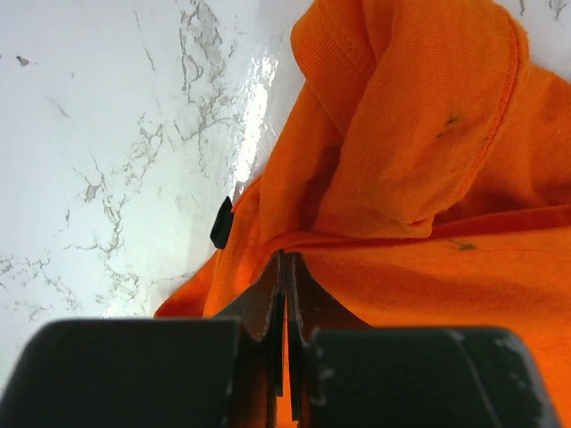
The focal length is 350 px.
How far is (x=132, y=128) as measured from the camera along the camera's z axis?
15.5 cm

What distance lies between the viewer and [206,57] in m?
0.14

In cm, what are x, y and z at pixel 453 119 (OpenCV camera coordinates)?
(4.5, -2.7, 9.6)

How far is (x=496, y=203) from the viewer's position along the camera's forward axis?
0.470 ft

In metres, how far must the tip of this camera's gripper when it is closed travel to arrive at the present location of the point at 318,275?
0.02

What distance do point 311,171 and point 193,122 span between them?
56mm

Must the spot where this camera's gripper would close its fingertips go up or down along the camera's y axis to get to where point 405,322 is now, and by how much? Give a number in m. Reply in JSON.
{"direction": "down", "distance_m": 0.032}

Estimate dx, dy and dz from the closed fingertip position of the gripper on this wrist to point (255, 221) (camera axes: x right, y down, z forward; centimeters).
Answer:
(-1.4, -1.6, 0.9)

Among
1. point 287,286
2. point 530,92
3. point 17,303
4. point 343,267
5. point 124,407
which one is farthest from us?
point 17,303

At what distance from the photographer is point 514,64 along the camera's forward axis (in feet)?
0.30

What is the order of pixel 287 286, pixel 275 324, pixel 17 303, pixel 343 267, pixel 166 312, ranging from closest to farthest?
pixel 275 324, pixel 287 286, pixel 343 267, pixel 166 312, pixel 17 303

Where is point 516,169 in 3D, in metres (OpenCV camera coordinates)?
(0.087, -0.018, 0.134)

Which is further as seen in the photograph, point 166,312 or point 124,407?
point 166,312

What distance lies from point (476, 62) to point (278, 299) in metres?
0.08

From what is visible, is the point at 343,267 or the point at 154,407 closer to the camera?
the point at 154,407

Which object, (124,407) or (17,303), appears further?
(17,303)

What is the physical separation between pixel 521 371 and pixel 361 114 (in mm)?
87

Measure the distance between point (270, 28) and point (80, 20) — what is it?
76 millimetres

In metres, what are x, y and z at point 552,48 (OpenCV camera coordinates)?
(0.094, -0.060, 0.124)

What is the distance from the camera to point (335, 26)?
4.25 inches

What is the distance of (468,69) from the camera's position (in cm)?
9.2

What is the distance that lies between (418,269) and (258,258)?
75mm

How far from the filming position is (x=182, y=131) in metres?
0.15

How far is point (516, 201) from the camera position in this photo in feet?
0.46

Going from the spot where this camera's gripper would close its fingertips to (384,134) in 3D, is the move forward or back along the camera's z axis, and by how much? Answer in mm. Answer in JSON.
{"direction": "back", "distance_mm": 48}

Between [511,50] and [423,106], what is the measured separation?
0.03 meters

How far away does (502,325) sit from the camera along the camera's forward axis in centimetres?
16.0
